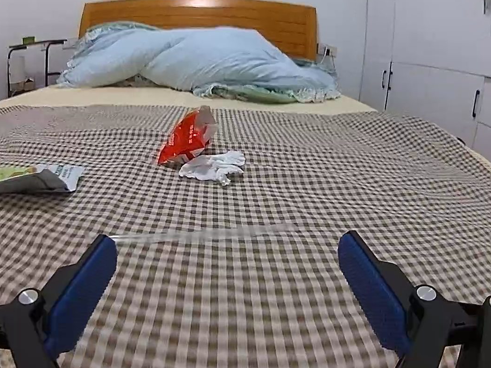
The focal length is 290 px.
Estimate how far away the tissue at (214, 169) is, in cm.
42.4
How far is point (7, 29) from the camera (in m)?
1.500
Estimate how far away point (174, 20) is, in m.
1.828
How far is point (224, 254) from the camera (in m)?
0.249
